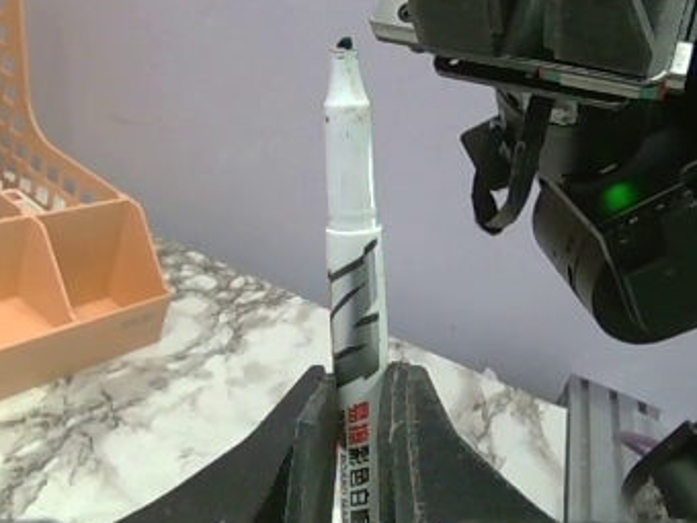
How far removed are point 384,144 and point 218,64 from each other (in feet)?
0.534

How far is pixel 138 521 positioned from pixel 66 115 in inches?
29.81

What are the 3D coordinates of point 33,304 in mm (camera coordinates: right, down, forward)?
(-210, 29, 551)

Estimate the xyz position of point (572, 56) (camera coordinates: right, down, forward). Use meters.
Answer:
(0.050, -0.045, 0.175)

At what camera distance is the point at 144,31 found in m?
0.728

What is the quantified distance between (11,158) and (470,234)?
0.387m

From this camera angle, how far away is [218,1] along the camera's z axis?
27.57 inches

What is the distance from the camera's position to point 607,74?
17.9cm

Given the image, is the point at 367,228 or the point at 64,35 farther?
the point at 64,35

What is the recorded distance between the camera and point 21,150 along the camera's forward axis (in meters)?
0.652

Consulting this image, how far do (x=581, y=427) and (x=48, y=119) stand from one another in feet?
1.871

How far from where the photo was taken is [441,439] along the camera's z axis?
0.102 metres

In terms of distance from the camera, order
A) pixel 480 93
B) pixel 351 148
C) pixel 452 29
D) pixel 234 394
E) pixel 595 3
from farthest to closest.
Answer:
pixel 480 93, pixel 234 394, pixel 452 29, pixel 595 3, pixel 351 148

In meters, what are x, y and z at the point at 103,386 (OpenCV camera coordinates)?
(-0.163, 0.084, 0.546)

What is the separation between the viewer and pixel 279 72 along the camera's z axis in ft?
2.324

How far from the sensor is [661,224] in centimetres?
28.0

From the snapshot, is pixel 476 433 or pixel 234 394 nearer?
pixel 234 394

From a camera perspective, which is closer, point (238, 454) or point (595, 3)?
point (238, 454)

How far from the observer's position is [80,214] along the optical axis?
0.568 metres

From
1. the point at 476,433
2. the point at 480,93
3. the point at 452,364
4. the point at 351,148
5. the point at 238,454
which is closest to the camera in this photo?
the point at 238,454

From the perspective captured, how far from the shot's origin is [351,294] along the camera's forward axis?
0.463 ft

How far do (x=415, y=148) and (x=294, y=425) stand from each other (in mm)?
607

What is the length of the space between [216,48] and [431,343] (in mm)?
331
